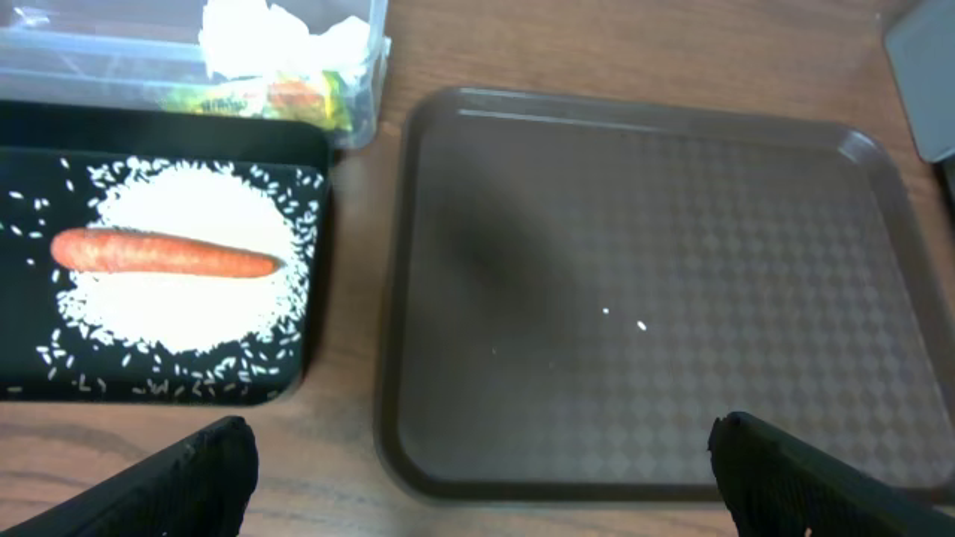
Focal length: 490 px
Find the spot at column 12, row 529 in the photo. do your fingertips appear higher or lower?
The fingertips are higher in the photo.
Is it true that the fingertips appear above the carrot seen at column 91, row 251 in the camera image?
No.
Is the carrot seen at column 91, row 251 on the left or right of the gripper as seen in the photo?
Left, I think.
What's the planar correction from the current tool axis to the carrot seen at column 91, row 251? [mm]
It's 239 millimeters left and 47 millimeters down.
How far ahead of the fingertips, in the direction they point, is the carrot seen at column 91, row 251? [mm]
About 198 millimeters, forward only.
